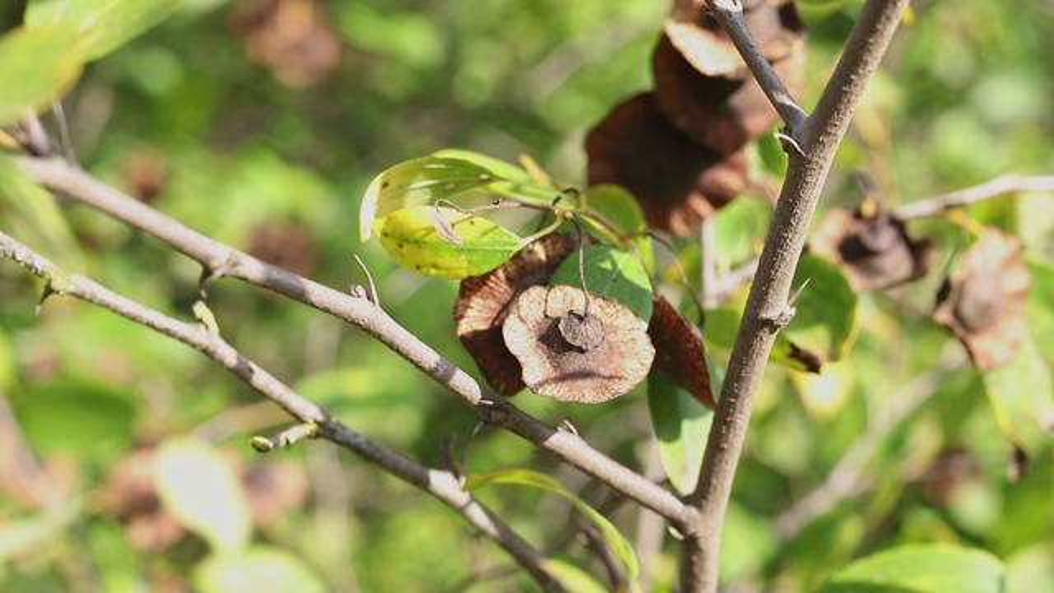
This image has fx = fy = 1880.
### depth of the surface at <794, 214>
No need to be exact. Use a full sentence.
The estimated depth of the surface at <794, 214> from the camera is 26 cm.

### Judging by depth only, is the dried brown fruit @ <662, 167> nearer to the viewer than the yellowing leaf @ <440, 247>? Reply YES or NO.
NO

### How far does the tree branch @ <361, 320> sit from the dried brown fruit @ <662, 167>? No need to be exact. Use a full sentence.
distance from the dried brown fruit @ <662, 167> to the tree branch @ <361, 320> is roughly 9 cm

### How far into the scene is the green leaf @ <572, 498>, counting from the camera? No need to be exact. Use a full sentence.
The green leaf @ <572, 498> has a depth from the camera of 30 cm.

### Please compute the straight-line distance between the yellowing leaf @ <440, 247> and the surface at <680, 448>. No need to be exact. Use a full sentence.
The yellowing leaf @ <440, 247> and the surface at <680, 448> are 5 cm apart.

### Is the surface at <743, 368> nearer to the camera than the surface at <974, 251>, or the other way round? Use a full sentence.
Of the surface at <743, 368> and the surface at <974, 251>, the one nearer the lens is the surface at <743, 368>.

